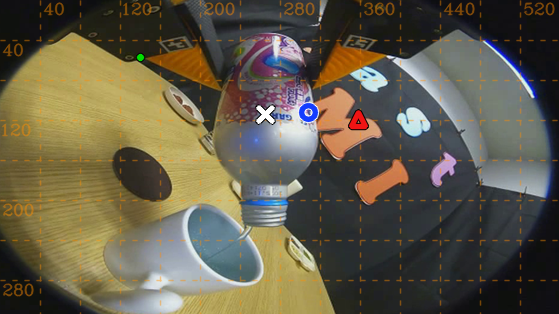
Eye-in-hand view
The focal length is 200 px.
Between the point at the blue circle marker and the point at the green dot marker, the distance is 9.8 cm.
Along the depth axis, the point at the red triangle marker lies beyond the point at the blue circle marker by 61.4 cm.
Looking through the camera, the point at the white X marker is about 9.4 cm away.
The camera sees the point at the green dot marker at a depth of 6.4 cm.
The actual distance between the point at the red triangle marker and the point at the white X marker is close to 71.9 cm.
